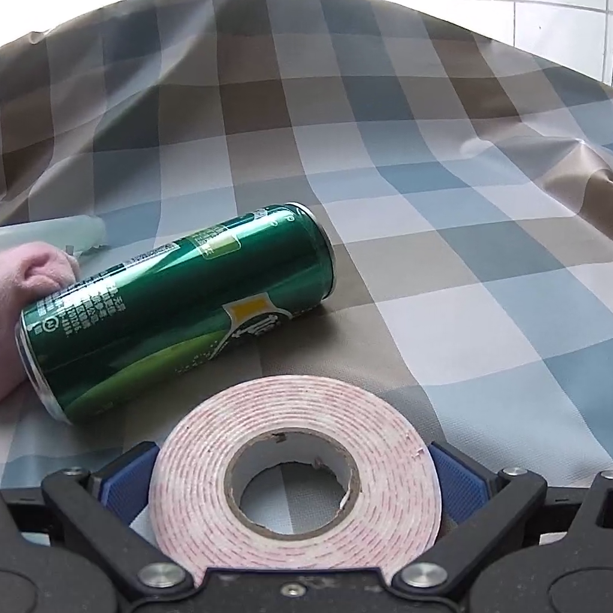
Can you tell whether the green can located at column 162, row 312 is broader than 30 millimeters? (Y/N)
Y
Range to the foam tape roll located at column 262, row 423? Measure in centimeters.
~14.2 centimeters
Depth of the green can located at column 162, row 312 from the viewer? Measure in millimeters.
~170 millimeters
